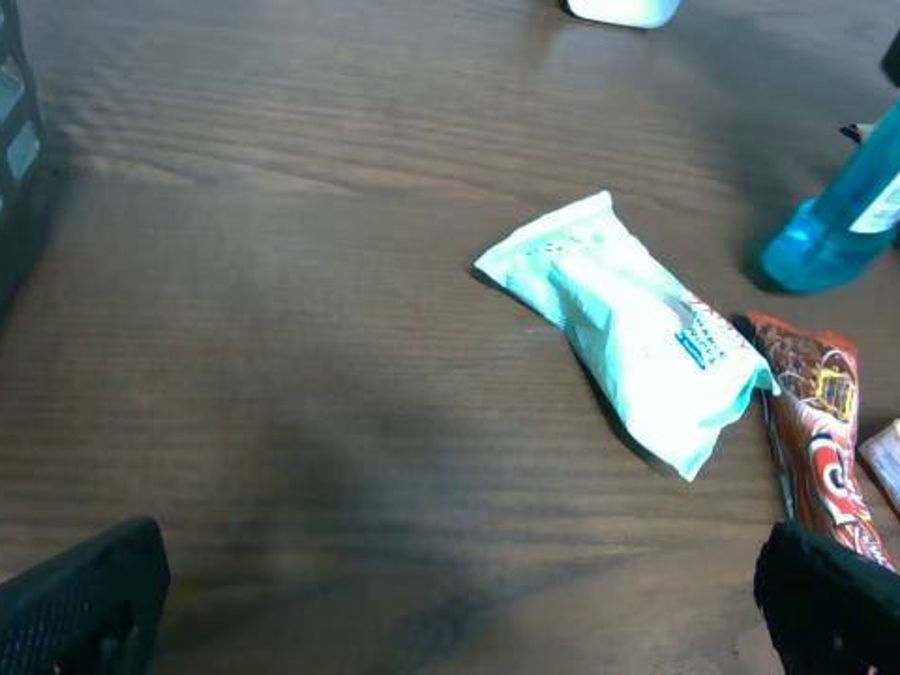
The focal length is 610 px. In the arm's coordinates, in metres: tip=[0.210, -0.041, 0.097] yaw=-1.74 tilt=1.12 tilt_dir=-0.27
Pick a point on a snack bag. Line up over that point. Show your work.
Snack bag: at (681, 372)
Spot straight below the gripper: (380, 669)
Error right in the image ≈ 0.102 m
Error up in the image ≈ 0.098 m
Image right, in the arm's axes = (cos(yaw), sin(yaw)) = (cos(-1.74), sin(-1.74)) = (-0.168, -0.986)
Image up, in the arm's axes = (-sin(yaw), cos(yaw)) = (0.986, -0.168)
Move = error right * image right + error up * image up = 0.102 * (-0.168, -0.986) + 0.098 * (0.986, -0.168) = (0.079, -0.117) m
Target = tip + move = (0.210, -0.041) + (0.079, -0.117) = (0.289, -0.158) m
Length of the move = sqrt(0.079^2 + (-0.117)^2) = 0.141 m
Lined up already (within 0.02 m)? 0.141 >= 0.02, so no
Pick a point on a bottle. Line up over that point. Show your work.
Bottle: at (839, 233)
Spot straight below the gripper: (380, 669)
Error right in the image ≈ 0.188 m
Error up in the image ≈ 0.172 m
Image right, in the arm's axes = (cos(yaw), sin(yaw)) = (cos(-1.74), sin(-1.74)) = (-0.168, -0.986)
Image up, in the arm's axes = (-sin(yaw), cos(yaw)) = (0.986, -0.168)
Move = error right * image right + error up * image up = 0.188 * (-0.168, -0.986) + 0.172 * (0.986, -0.168) = (0.138, -0.214) m
Target = tip + move = (0.210, -0.041) + (0.138, -0.214) = (0.348, -0.255) m
Length of the move = sqrt(0.138^2 + (-0.214)^2) = 0.255 m
Lined up already (within 0.02 m)? 0.255 >= 0.02, so no
